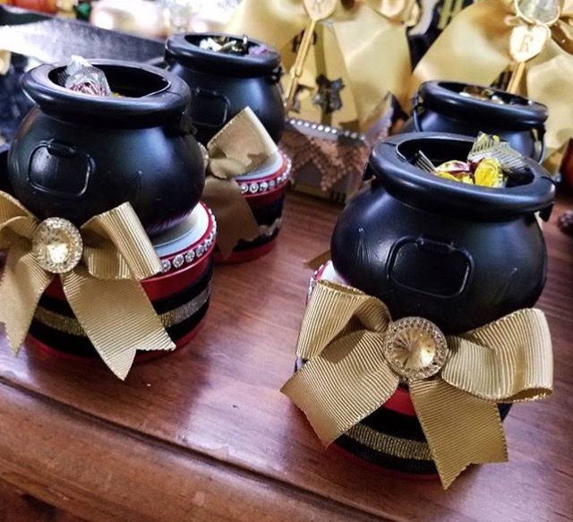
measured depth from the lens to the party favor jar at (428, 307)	0.324 m
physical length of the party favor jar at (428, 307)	0.114 m
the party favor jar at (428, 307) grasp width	0.081 m
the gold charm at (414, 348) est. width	0.022 m
